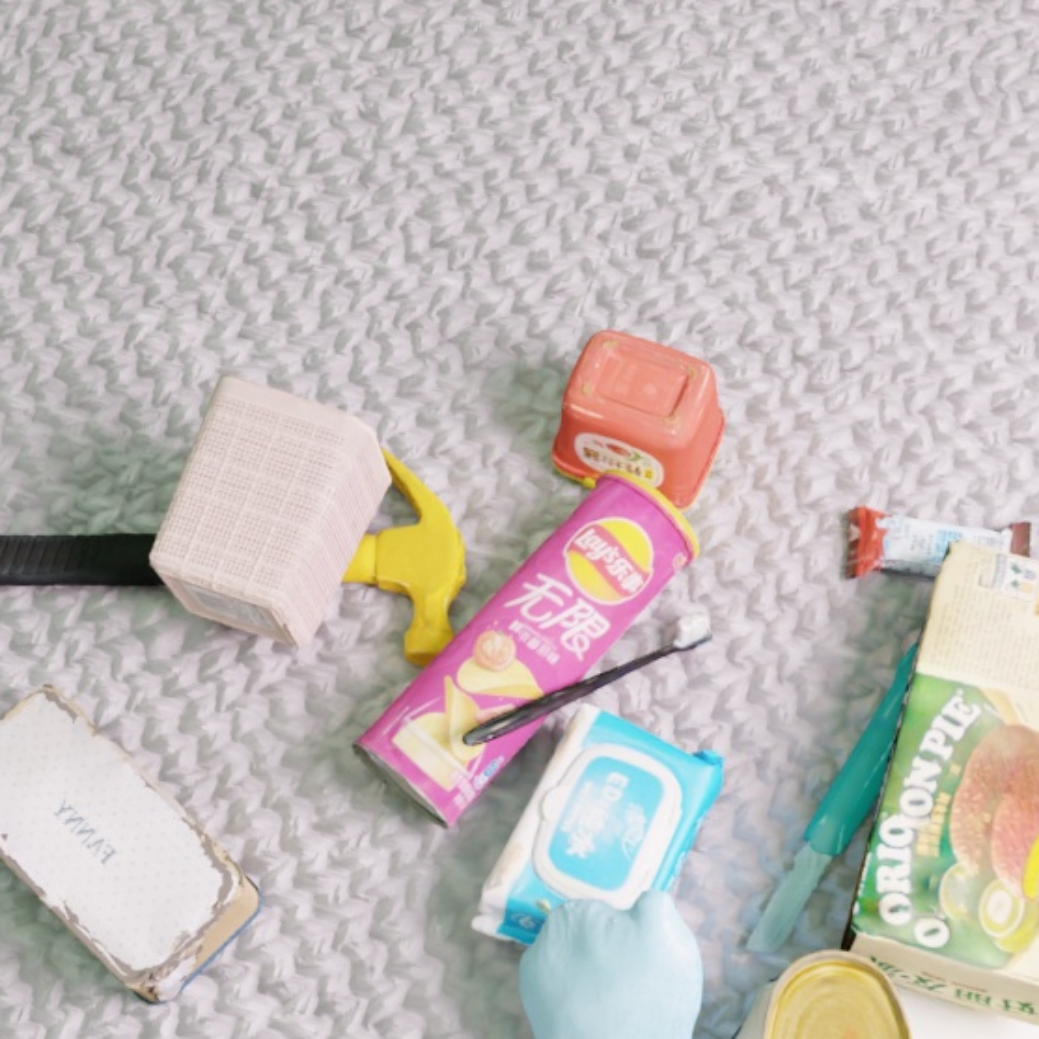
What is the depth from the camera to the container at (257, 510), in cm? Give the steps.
Edge pixels: (316, 401), (226, 626)
Real size across the view ≈ 13.0 cm
Apparent size = sqrt((316 - 226)^2 + (626 - 401)^2) = 242 px
Focal length ≈ 1710 px
Depth = focal length * real size / apparent size = 1710 * 13.0 / 242 = 91.9 cm
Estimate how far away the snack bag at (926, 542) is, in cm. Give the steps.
Edge pixels: (847, 542), (1031, 542)
Real size across the view ≈ 10.5 cm
Apparent size = 1031 - 847 = 184 px
Depth = focal length * real size / apparent size = 1710 * 10.5 / 184 = 97.6 cm
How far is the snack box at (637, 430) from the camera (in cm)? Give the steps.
Edge pixels: (563, 394), (721, 439)
Real size across the view ≈ 9.4 cm
Apparent size = sqrt((721 - 563)^2 + (439 - 394)^2) = 164 px
Depth = focal length * real size / apparent size = 1710 * 9.4 / 164 = 98.0 cm
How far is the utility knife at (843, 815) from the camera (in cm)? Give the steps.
Edge pixels: (918, 651), (750, 950)
Real size across the view ≈ 18.7 cm
Apparent size = sqrt((918 - 750)^2 + (950 - 651)^2) = 343 px
Depth = focal length * real size / apparent size = 1710 * 18.7 / 343 = 93.2 cm
